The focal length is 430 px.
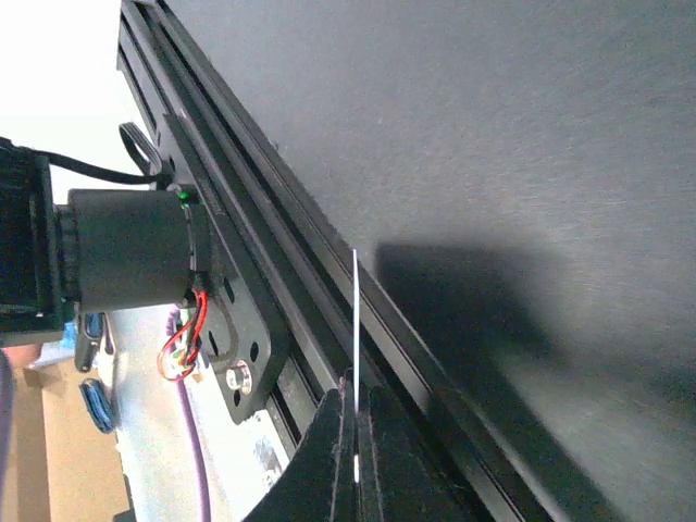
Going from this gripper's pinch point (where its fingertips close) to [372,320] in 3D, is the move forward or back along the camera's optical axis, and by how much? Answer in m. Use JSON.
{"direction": "forward", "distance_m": 0.038}

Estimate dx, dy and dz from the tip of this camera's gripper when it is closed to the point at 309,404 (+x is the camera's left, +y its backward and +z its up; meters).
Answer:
(0.016, -0.069, -0.022)

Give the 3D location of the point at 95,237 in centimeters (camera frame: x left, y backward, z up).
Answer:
(11.2, -19.1, 1.1)

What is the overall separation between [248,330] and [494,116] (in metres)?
0.13

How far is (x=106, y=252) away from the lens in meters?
0.19

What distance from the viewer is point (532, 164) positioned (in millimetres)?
89

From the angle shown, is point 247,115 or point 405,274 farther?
point 247,115

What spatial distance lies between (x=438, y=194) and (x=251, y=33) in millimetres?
136

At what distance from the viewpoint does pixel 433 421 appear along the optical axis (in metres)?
0.12

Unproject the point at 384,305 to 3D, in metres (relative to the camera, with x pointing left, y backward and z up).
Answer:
(-0.012, -0.130, -0.013)

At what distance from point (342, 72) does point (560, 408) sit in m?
0.12

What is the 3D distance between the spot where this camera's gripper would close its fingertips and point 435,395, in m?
0.03

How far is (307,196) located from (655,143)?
112 millimetres

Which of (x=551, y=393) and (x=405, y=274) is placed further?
(x=405, y=274)

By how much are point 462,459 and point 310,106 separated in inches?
4.94

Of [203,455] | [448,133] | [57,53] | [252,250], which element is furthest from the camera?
[57,53]

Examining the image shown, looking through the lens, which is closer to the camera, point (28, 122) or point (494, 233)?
point (494, 233)

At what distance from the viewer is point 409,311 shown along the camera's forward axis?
0.397 ft

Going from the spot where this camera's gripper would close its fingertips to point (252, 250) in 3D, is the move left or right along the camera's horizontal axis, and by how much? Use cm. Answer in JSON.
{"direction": "left", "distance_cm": 4.3}

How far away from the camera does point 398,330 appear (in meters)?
0.12

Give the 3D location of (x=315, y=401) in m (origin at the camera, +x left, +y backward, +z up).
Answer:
(0.011, -0.163, -0.053)

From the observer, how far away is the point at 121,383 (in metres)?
0.54

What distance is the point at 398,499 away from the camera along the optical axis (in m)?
0.05

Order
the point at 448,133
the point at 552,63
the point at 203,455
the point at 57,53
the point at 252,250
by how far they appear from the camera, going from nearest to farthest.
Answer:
the point at 552,63
the point at 448,133
the point at 252,250
the point at 203,455
the point at 57,53

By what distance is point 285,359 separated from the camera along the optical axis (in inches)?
6.98

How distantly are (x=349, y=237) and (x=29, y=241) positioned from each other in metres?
0.14

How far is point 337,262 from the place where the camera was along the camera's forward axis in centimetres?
14.9
